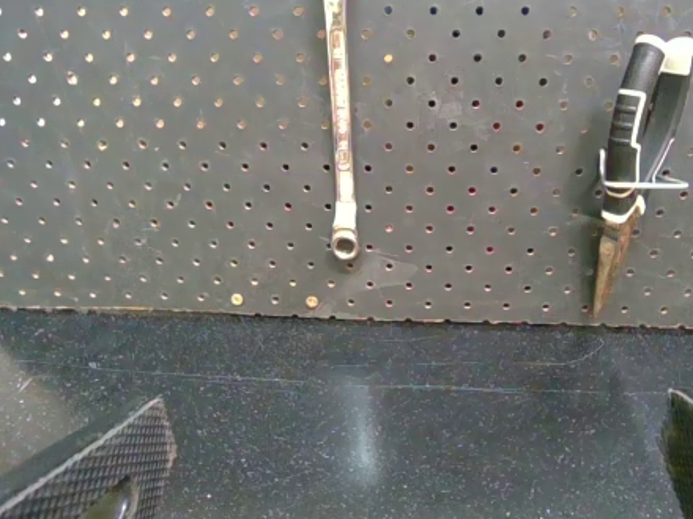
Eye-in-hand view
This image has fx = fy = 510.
How far forward must the end effector still travel before its fingertips come level with the wrench, in meters? Digits only. -> 0.220
Operator question: how far should I jog the arm left/right and up/down to center on the pegboard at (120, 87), in meters? Digits only. Use signs: + is left and up. -> (+0.192, +0.017)
How far must I translate sideways so my jaws align with the pliers, in meters? Digits only. Count left as positive. -> -0.122
Which way, up or down in its own camera frame, should the end effector shift to point directly at the pliers? -> up
gripper to the wrench: go left or go right? -> left
